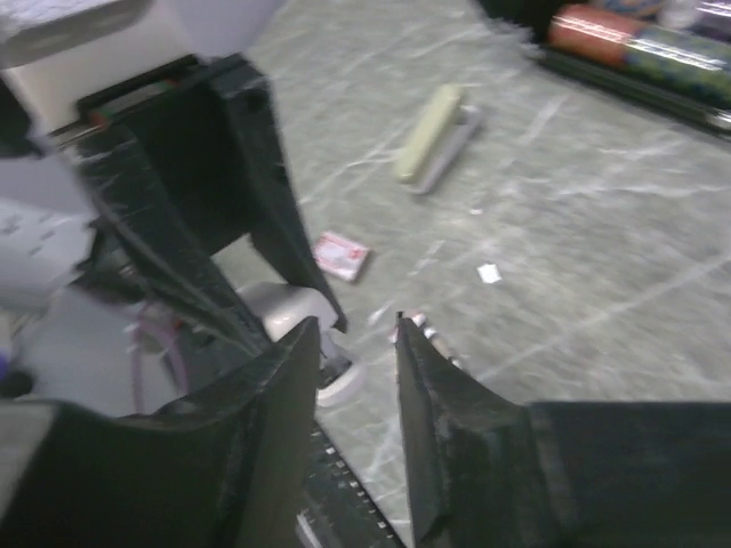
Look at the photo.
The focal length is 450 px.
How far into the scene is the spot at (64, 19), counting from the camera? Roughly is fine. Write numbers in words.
Thirteen centimetres
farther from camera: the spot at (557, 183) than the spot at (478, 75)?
No
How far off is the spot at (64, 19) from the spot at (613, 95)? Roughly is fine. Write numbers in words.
Forty-one centimetres
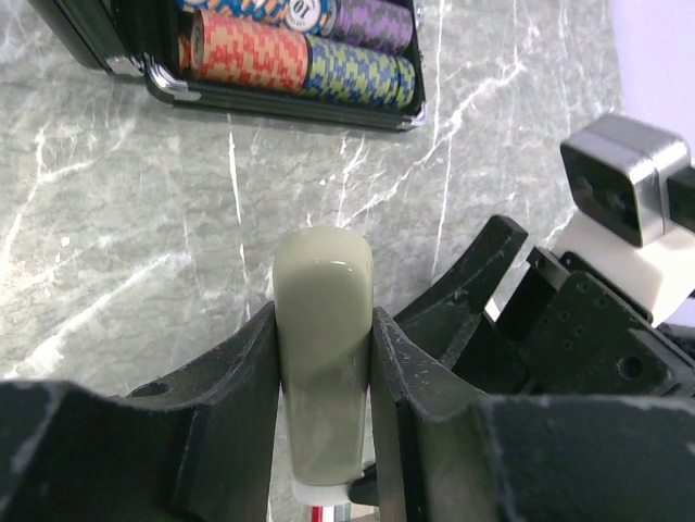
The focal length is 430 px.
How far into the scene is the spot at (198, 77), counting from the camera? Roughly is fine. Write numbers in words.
Twenty-six centimetres
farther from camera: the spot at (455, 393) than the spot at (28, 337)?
No
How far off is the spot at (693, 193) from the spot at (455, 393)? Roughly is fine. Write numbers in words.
Thirteen centimetres
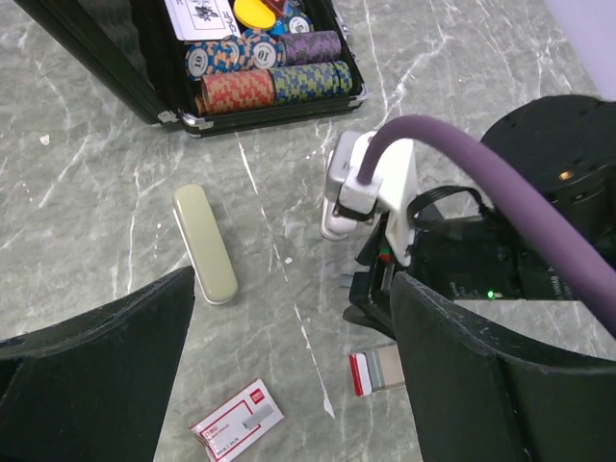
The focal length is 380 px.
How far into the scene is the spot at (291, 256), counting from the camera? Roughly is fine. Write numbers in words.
Thirty-eight centimetres
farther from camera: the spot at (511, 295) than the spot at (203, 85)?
No
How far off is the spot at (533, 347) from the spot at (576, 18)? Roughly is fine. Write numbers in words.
Eighty-one centimetres
